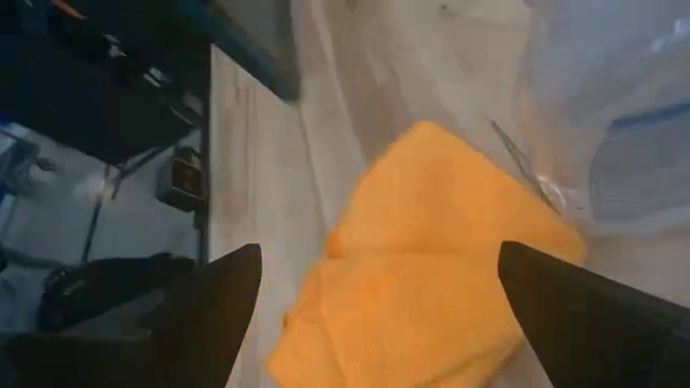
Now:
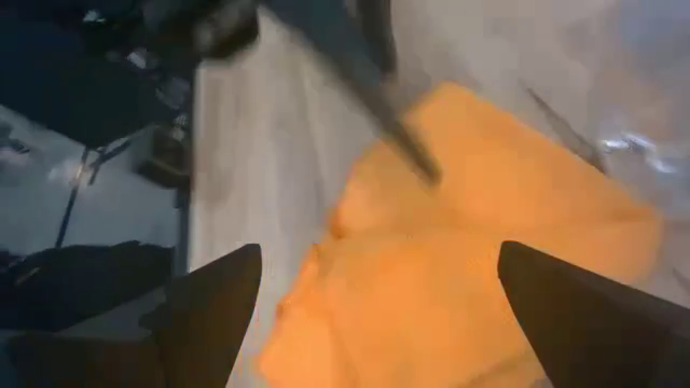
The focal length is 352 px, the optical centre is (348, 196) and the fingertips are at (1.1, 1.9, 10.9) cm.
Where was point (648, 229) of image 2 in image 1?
[573, 254]
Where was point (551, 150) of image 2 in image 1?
[510, 185]
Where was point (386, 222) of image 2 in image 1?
[374, 246]
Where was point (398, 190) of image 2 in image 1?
[382, 215]
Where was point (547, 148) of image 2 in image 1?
[506, 183]
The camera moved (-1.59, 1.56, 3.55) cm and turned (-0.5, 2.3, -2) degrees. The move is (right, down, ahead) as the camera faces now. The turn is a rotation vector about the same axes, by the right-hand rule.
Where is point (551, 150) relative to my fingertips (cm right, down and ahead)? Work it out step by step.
In image 1: (510, 185)
Lens distortion: small
With the camera's turn undone = (510, 185) rotated by (0.5, -2.3, 2) degrees = (494, 187)
Parallax in x = 494 - 551 = -57 px
Pixels from centre = 494 - 348 = 146 px
Depth = (focal length · move right - pixels from centre · move ahead) / parallax = (352 · (-1.59) - 146 · 3.55) / (-57) = (-559.68 - 518.3) / (-57) = -1077.98 / (-57) = 18.9 cm
Right of the camera = (x - centre x) · depth / focal length = (551 - 348) · 18.9 / 352 = 10.9 cm
Down from the camera = (y - centre y) · depth / focal length = (150 - 196) · 18.9 / 352 = -2.5 cm
Offset = (right, down, depth) - fingertips = (10.9, -2.5, 18.9) - (1.1, 1.9, 10.9) = (9.8, -4.4, 8.0) cm
Between the fingers? no
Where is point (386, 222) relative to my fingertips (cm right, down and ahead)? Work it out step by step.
In image 1: (374, 246)
Lens distortion: small
With the camera's turn undone = (374, 246) rotated by (0.5, -2.3, 2) degrees = (358, 243)
Parallax in x = 358 - 386 = -28 px
Pixels from centre = 358 - 348 = 10 px
Depth = (focal length · move right - pixels from centre · move ahead) / parallax = (352 · (-1.59) - 10 · 3.55) / (-28) = (-559.68 - 35.5) / (-28) = -595.18 / (-28) = 21.3 cm
Right of the camera = (x - centre x) · depth / focal length = (386 - 348) · 21.3 / 352 = 2.3 cm
Down from the camera = (y - centre y) · depth / focal length = (222 - 196) · 21.3 / 352 = 1.6 cm
Offset = (right, down, depth) - fingertips = (2.3, 1.6, 21.3) - (1.1, 1.9, 10.9) = (1.2, -0.3, 10.4) cm
Between the fingers? no
